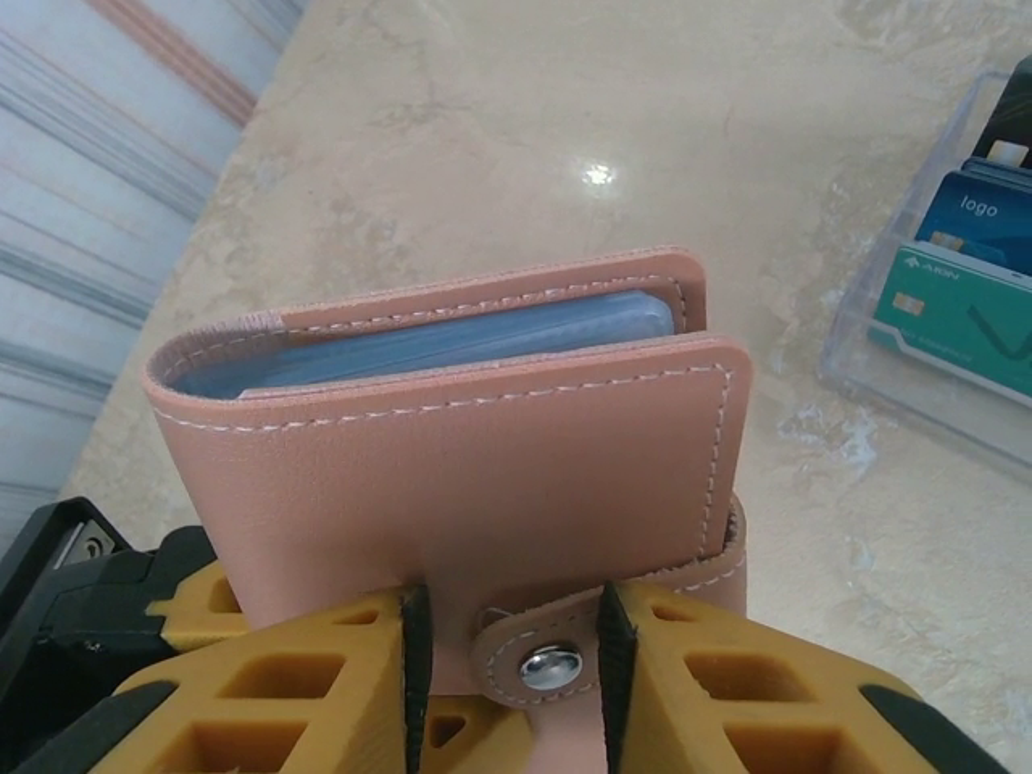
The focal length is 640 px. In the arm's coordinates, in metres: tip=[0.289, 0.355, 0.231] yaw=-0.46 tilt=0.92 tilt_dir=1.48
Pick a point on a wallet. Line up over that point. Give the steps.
Wallet: at (510, 484)
Spot straight below the gripper: (516, 612)
Error right in the picture: about 0.009 m
Error up in the picture: about 0.013 m
Picture right, in the arm's axes = (cos(yaw), sin(yaw)) = (cos(-0.46), sin(-0.46)) = (0.896, -0.444)
Picture up, in the arm's axes = (-sin(yaw), cos(yaw)) = (0.444, 0.896)
Move = error right * picture right + error up * picture up = 0.009 * (0.896, -0.444) + 0.013 * (0.444, 0.896) = (0.014, 0.008) m
New position = tip + move = (0.289, 0.355) + (0.014, 0.008) = (0.303, 0.363) m
Distance to move = sqrt(0.014^2 + 0.008^2) = 0.016 m
Lined up to begin with (within 0.02 m)? 0.016 < 0.02, so yes
